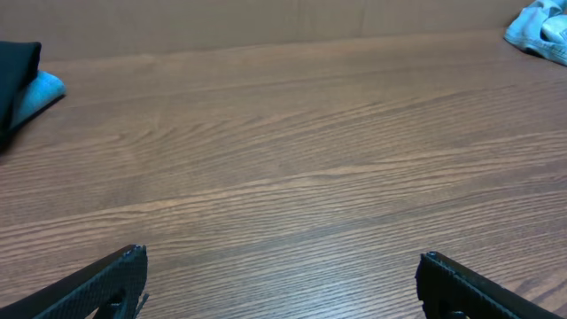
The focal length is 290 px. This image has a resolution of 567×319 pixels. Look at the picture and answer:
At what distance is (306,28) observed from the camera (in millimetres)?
595

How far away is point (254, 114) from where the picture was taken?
40.6 cm

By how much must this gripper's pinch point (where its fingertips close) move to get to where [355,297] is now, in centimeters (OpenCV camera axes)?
(5.7, 7.4, 13.1)

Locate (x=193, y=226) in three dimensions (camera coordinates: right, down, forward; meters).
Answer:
(-0.085, 0.062, 0.269)

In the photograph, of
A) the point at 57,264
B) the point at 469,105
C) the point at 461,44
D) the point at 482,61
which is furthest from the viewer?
the point at 461,44

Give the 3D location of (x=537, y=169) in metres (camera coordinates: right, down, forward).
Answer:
(0.301, 0.011, 0.339)

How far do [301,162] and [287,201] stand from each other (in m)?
0.06

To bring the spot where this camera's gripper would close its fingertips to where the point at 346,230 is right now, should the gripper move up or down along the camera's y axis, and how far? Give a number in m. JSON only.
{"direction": "down", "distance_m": 0.033}

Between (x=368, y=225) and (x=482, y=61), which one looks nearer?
(x=368, y=225)

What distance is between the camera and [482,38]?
2.139ft

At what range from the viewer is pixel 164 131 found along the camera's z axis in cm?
37.1

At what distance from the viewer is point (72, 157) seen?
0.33 meters

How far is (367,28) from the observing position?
0.63 m

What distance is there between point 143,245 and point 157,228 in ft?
0.06

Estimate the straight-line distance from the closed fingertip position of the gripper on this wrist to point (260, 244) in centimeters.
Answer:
16.9

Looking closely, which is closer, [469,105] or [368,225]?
[368,225]

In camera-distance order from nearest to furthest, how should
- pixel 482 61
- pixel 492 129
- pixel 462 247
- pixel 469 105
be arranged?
pixel 462 247
pixel 492 129
pixel 469 105
pixel 482 61

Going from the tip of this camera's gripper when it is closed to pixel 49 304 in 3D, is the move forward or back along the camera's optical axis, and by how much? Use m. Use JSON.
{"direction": "back", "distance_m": 0.037}

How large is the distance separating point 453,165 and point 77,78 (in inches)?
22.57

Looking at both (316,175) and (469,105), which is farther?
(469,105)

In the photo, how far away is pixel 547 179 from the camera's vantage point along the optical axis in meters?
0.33

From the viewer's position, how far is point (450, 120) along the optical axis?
1.346ft

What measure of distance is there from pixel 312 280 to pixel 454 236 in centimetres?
14.4

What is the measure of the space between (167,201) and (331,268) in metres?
0.17

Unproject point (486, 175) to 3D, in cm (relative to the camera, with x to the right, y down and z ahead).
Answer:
(23.3, 1.8, 32.9)

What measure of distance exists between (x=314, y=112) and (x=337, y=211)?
0.17 m

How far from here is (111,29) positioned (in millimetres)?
502
